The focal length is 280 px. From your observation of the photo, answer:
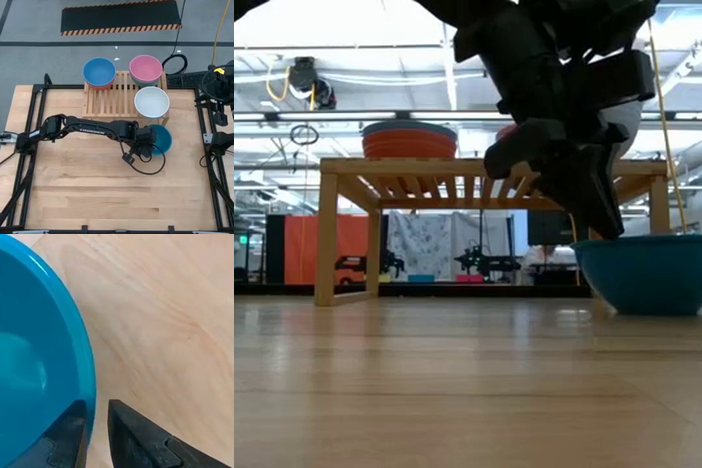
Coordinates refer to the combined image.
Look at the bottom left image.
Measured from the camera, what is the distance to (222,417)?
158mm

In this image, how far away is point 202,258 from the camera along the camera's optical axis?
16.6 centimetres

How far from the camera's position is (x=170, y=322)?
0.543ft

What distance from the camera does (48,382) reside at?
16.3 centimetres

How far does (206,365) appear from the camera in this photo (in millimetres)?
161

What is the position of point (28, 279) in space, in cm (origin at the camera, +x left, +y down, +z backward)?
(4.0, -3.2, -12.5)

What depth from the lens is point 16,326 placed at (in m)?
0.162

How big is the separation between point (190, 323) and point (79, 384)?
0.081m

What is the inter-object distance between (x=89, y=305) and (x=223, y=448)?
0.109 meters

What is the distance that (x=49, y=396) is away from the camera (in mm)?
161

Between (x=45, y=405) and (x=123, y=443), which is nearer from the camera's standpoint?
(x=123, y=443)

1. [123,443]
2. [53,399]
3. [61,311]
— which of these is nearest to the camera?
[123,443]

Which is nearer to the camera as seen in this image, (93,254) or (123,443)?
(123,443)

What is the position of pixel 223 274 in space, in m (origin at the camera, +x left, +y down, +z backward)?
(-0.056, -0.041, -0.164)

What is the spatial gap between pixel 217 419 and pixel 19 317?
4.83 inches

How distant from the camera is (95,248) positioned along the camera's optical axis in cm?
17.4

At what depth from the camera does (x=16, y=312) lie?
152 millimetres

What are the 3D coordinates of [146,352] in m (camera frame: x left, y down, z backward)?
(-0.016, 0.001, -0.166)

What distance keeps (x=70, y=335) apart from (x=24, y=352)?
0.066 meters

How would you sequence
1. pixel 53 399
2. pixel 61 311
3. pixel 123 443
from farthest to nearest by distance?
1. pixel 53 399
2. pixel 61 311
3. pixel 123 443

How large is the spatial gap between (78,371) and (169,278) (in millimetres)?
86

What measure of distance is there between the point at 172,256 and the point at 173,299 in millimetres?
25
